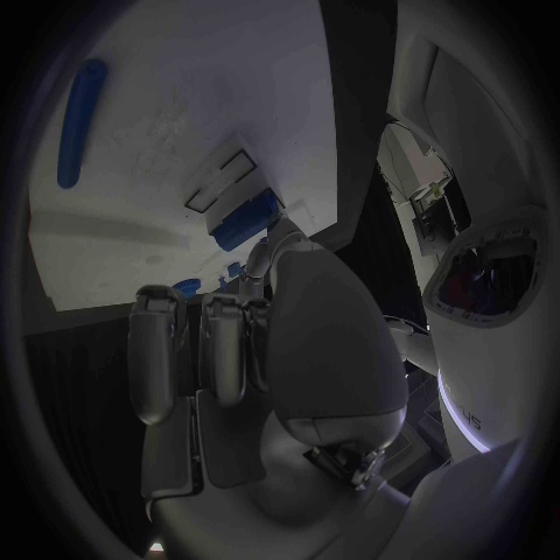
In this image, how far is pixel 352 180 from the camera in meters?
0.180

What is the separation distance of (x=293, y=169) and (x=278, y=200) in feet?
0.094

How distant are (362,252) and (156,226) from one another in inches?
53.95

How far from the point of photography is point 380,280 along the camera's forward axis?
1.110 m

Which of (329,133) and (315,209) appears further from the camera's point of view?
(315,209)

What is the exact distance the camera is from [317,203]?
8.07 inches

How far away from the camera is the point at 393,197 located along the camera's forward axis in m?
1.193

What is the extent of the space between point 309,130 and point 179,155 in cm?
9.1

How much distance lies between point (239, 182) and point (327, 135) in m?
0.077

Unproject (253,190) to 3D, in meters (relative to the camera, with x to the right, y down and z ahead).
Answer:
(-0.017, -0.055, 0.112)

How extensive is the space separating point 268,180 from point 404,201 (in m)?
1.602

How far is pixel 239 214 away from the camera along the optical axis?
12.1 cm

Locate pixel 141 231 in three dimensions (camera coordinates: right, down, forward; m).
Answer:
(-0.116, -0.033, 0.103)

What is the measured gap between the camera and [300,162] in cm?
12.3

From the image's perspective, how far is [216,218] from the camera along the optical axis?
0.407ft

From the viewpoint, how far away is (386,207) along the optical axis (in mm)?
1103

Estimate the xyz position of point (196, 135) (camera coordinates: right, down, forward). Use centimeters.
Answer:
(-4.6, -6.6, 6.8)

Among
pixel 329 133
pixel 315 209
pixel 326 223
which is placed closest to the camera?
pixel 329 133

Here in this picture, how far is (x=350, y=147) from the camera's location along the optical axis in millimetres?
121

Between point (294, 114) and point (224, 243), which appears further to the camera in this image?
point (224, 243)

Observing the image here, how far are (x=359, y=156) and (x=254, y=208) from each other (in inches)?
5.05

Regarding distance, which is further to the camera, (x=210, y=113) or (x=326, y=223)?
(x=326, y=223)

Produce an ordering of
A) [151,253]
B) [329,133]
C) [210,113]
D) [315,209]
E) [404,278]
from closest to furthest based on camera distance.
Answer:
1. [210,113]
2. [329,133]
3. [151,253]
4. [315,209]
5. [404,278]
